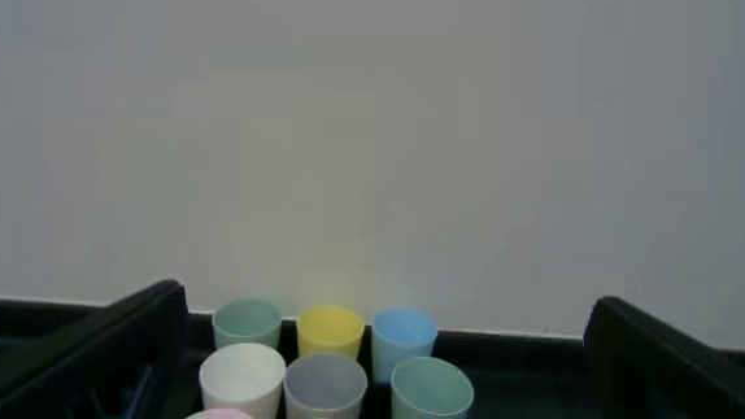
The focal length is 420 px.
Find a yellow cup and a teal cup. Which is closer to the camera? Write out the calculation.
Yellow cup: at (330, 323), depth ~ 47.8 cm
Teal cup: at (431, 385), depth ~ 40.6 cm
Depths: 40.6 < 47.8
Closer: teal cup
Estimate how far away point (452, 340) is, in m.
0.516
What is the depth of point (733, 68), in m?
0.469
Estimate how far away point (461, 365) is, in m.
0.524
